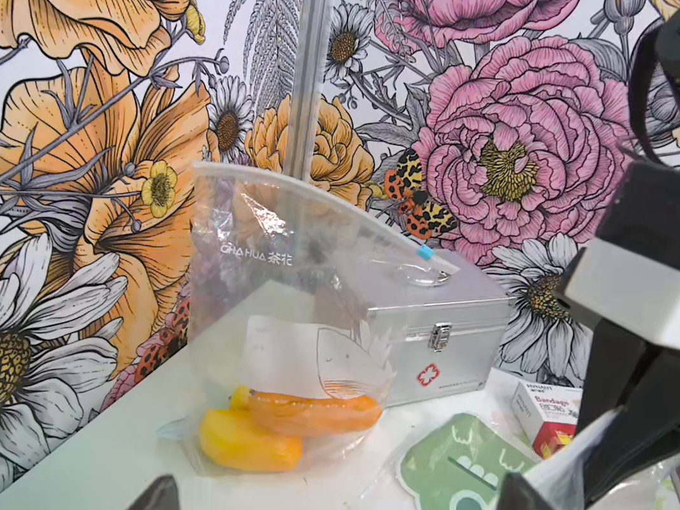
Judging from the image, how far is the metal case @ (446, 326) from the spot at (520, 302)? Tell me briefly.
~25.8 cm
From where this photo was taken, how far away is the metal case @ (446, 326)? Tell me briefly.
59.3 cm, roughly.
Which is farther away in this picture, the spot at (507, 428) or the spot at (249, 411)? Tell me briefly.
I think the spot at (507, 428).
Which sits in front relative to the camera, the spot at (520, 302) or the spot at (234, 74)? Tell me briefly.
I'd say the spot at (234, 74).
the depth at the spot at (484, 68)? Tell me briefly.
It's roughly 67.8 cm from the lens.
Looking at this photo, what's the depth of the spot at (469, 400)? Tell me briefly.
It's roughly 67.0 cm from the lens.
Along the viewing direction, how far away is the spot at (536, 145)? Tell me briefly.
Maybe 68.6 cm.
